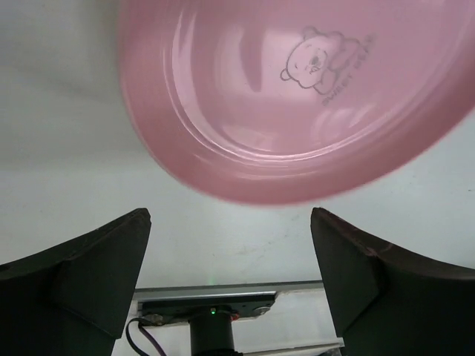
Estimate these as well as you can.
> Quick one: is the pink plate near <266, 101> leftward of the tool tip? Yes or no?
no
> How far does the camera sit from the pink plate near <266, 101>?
around 17.4 cm
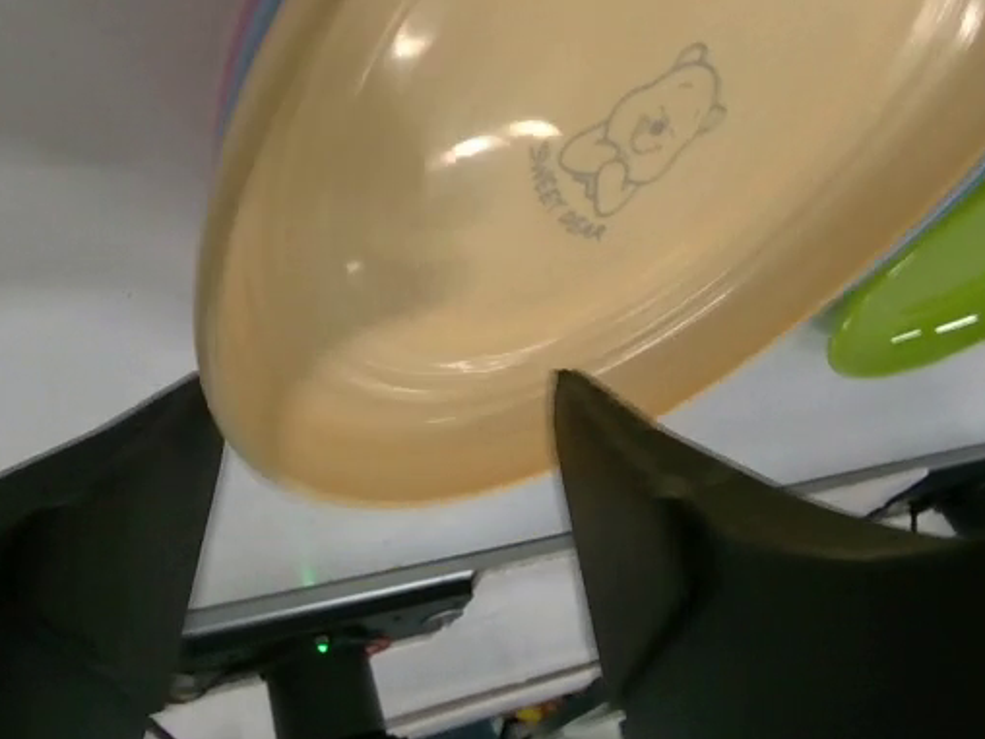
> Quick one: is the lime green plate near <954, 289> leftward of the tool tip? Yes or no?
no
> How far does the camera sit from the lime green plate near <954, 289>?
around 33.5 cm
